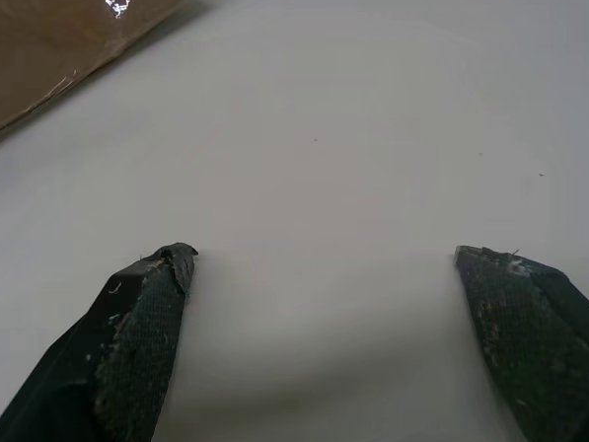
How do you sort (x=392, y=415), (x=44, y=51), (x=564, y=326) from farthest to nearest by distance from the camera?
(x=44, y=51), (x=392, y=415), (x=564, y=326)

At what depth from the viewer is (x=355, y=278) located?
0.10m

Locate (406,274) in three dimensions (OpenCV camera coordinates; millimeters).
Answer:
(29, 14, 103)

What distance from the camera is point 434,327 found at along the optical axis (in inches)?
3.77

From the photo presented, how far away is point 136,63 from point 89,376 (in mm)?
159

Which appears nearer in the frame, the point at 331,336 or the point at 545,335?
the point at 545,335

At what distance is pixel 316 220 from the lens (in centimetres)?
11.6

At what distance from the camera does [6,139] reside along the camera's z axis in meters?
0.15

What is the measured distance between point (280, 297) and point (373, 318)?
0.02 m

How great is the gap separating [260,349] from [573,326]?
0.208ft

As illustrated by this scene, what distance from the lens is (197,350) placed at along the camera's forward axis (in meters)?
0.10

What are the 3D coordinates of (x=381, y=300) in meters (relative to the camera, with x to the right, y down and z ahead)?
(0.022, 0.020, 0.099)

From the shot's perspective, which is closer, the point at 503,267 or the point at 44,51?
the point at 503,267

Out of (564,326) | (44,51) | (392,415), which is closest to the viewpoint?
(564,326)

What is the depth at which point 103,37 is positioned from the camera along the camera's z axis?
166mm

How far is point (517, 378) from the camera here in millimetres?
74

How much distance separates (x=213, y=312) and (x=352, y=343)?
3.6 centimetres

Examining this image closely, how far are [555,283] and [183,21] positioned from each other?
0.20 m

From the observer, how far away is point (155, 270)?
0.08m

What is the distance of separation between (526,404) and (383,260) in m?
0.04

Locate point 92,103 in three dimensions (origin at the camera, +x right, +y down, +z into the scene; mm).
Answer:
(-83, -49, 162)

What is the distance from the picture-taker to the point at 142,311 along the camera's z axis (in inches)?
2.83

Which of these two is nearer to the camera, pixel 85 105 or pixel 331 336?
pixel 331 336
